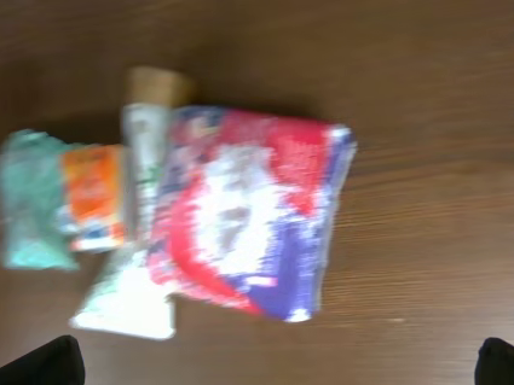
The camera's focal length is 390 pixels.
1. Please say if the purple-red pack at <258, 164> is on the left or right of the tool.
Left.
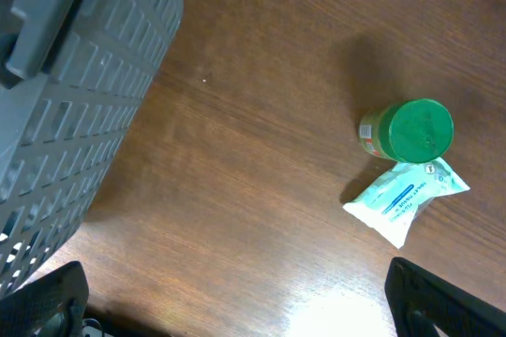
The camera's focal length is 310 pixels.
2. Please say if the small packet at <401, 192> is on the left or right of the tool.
Right.
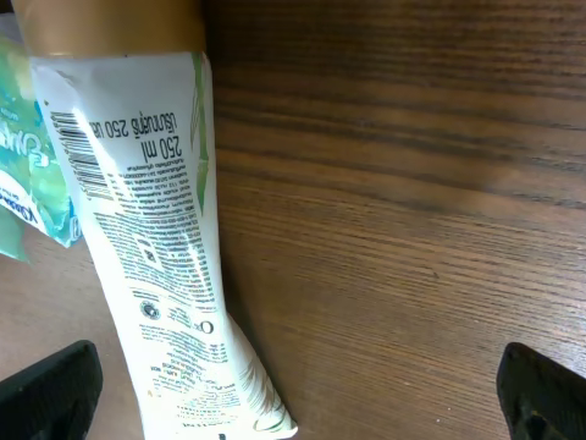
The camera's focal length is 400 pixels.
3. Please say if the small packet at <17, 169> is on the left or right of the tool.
Left.
